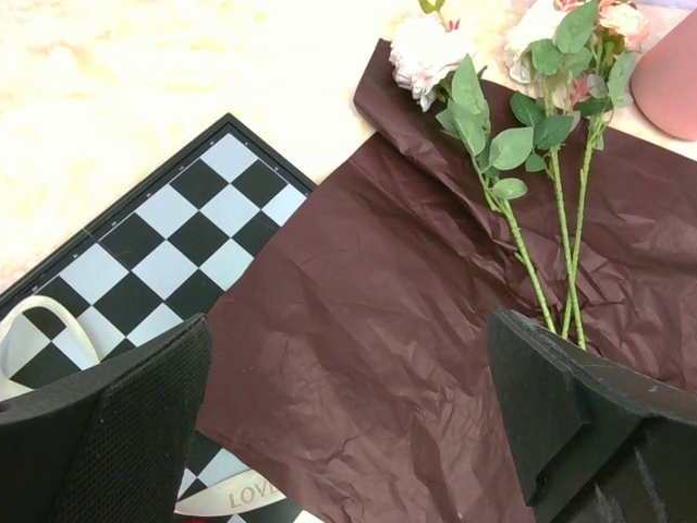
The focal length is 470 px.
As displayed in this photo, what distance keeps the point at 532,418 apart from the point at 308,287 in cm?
27.8

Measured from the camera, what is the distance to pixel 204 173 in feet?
1.323

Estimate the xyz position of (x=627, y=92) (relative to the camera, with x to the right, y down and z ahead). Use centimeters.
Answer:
(33.1, -20.0, 54.8)

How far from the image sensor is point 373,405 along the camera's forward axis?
1.155ft

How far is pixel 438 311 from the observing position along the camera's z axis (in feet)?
1.284

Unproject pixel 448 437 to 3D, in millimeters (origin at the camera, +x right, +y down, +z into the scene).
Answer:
(76, 134, 357)

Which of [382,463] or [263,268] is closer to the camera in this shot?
[382,463]

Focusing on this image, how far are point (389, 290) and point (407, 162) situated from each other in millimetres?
141

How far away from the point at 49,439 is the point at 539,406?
3.85 inches

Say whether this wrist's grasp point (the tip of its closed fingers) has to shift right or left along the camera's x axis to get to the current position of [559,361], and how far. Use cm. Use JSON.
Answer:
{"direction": "right", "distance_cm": 4.4}

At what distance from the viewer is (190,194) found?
0.394m

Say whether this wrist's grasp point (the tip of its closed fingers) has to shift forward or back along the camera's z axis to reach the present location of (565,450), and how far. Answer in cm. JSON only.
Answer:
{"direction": "back", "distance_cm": 5.3}

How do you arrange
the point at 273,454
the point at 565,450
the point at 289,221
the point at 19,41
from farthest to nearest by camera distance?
1. the point at 19,41
2. the point at 289,221
3. the point at 273,454
4. the point at 565,450

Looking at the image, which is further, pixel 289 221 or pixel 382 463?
pixel 289 221

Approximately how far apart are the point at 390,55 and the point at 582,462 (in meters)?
0.445

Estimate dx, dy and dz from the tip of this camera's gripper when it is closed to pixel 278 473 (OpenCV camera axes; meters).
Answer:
(-0.051, 0.129, 0.179)

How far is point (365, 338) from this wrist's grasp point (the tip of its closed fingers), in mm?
226

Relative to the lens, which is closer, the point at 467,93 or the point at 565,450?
the point at 565,450

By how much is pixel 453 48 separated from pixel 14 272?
415 millimetres

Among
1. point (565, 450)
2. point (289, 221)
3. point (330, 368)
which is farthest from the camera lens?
point (289, 221)

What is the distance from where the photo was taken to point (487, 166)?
419mm

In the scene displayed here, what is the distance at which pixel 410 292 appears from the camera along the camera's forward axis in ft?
1.289

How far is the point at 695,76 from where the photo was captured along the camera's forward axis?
0.477m

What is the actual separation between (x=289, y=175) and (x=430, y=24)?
215mm

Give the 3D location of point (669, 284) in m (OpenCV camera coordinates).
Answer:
(0.316, 0.023, 0.455)

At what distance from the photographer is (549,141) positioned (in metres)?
0.466

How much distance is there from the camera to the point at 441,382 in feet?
1.212
